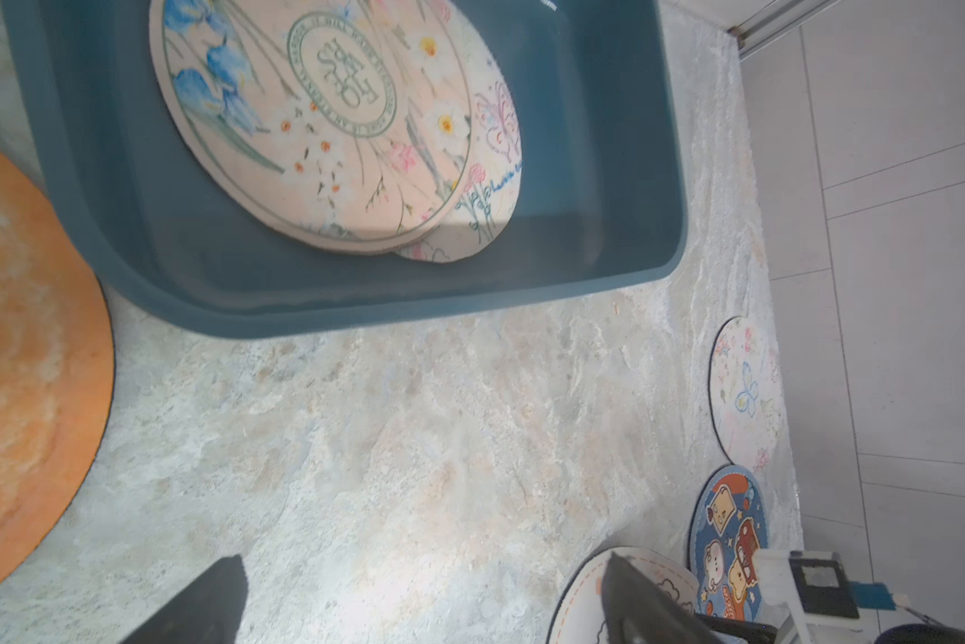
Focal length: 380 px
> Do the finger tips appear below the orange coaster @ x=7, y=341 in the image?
Yes
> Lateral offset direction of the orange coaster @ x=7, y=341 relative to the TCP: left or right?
Left
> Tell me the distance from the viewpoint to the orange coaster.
5.8 in
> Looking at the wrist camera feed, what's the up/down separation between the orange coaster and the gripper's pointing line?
1.0 in up
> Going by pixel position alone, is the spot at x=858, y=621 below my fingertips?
Yes
